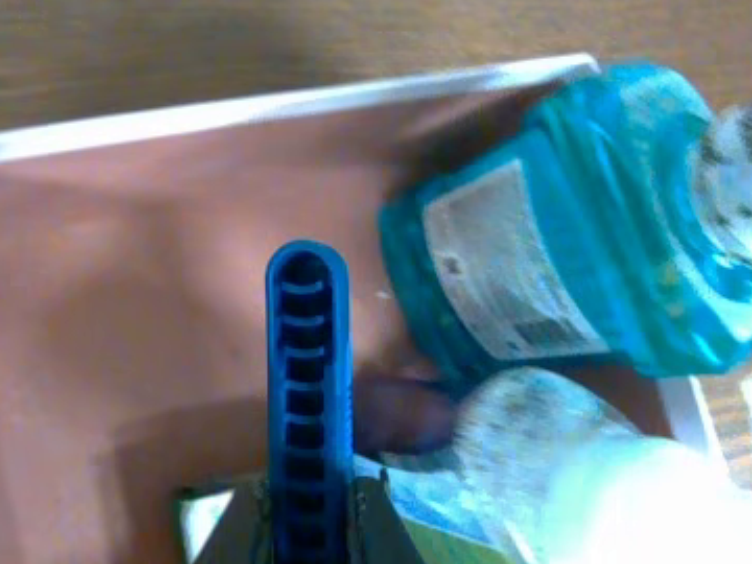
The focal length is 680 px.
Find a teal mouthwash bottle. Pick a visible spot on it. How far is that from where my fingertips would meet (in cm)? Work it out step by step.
Where the fingertips would meet: pixel (310, 514), depth: about 9.5 cm
Teal mouthwash bottle: pixel (600, 245), depth: about 16.7 cm
Ahead = object depth - fingertip depth = 16.7 - 9.5 = 7.2 cm
Right of the fingertips: about 7.1 cm
Down from the fingertips: about -4.1 cm
Total distance = sqrt(ahead^2 + right^2 + down^2) = sqrt(7.2^2 + 7.1^2 + (-4.1)^2) = 10.9 cm
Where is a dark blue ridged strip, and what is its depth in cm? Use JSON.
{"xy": [312, 494], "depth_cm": 8.5}
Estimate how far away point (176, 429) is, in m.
0.236
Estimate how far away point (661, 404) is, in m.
0.203
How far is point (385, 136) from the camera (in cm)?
22.5
